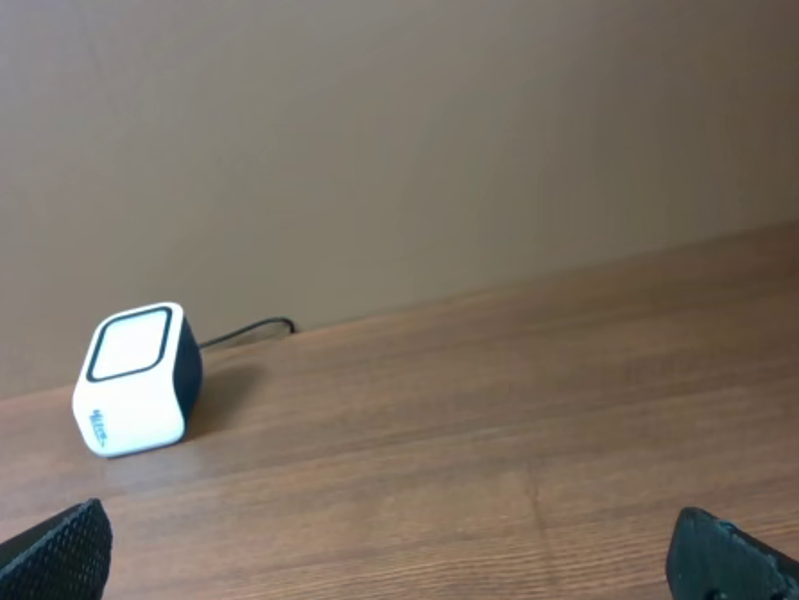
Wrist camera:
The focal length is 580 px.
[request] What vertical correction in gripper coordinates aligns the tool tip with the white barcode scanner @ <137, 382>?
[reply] Down 17.4 cm.
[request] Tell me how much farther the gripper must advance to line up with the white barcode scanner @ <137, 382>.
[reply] 34.1 cm.
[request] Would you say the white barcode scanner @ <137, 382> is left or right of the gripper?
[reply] Left.
